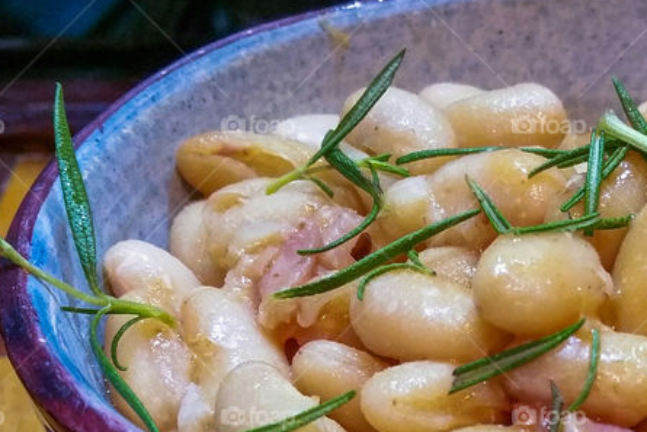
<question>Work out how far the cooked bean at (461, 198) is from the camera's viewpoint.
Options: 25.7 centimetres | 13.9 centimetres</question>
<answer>25.7 centimetres</answer>
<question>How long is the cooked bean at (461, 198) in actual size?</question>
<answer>2.6 centimetres.</answer>
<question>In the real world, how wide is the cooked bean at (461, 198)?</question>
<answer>1.3 centimetres.</answer>
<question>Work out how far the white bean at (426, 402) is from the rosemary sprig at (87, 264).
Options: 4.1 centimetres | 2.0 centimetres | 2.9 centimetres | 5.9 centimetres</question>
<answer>5.9 centimetres</answer>
